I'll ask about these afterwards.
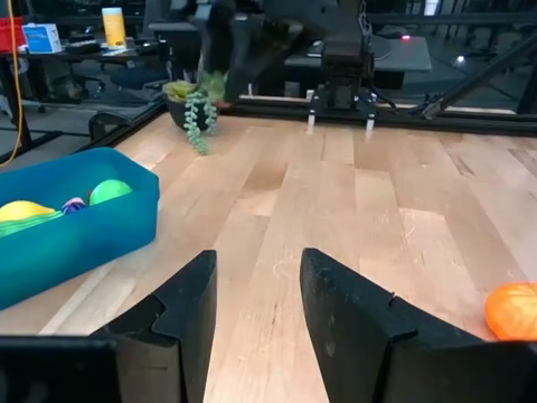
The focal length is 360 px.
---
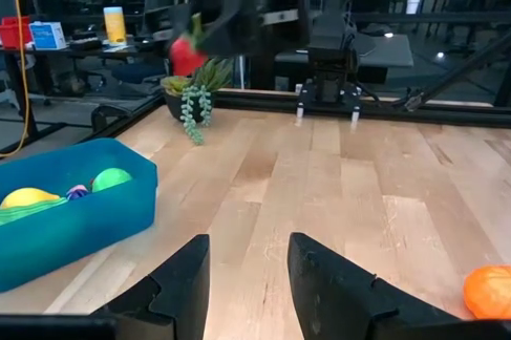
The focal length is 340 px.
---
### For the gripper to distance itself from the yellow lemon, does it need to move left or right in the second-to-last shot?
right

